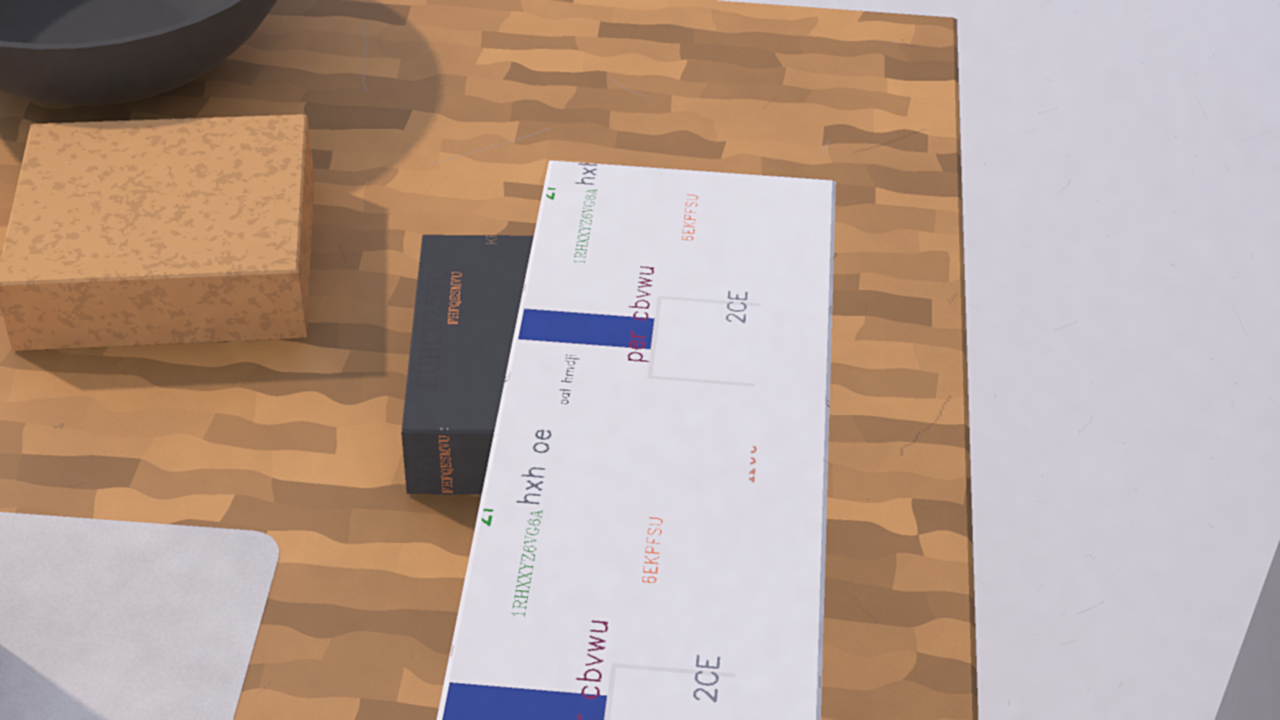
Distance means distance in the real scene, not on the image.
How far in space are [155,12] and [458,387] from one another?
0.267 meters

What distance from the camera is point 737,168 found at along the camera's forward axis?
708 mm

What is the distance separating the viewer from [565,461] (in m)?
0.333

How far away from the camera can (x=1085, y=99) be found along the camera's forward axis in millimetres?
2123

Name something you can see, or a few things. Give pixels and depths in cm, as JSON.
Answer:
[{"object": "box", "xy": [160, 233], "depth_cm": 63.0}]

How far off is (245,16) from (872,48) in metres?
0.238

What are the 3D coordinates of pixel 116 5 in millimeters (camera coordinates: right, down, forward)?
(-203, -137, 768)

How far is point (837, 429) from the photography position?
613mm

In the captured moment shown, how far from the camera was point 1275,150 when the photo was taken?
206.3 cm

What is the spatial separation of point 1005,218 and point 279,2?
129.6cm

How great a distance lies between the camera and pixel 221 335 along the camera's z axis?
2.077 ft

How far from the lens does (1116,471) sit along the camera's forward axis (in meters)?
1.721

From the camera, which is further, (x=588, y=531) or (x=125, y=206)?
(x=125, y=206)

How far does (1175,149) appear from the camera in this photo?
2.061m

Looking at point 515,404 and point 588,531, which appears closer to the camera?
point 588,531

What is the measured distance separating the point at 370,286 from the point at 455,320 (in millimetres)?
63

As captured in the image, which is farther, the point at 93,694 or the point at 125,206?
the point at 125,206

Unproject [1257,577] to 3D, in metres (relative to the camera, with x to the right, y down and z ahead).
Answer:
(0.510, 0.180, 1.635)
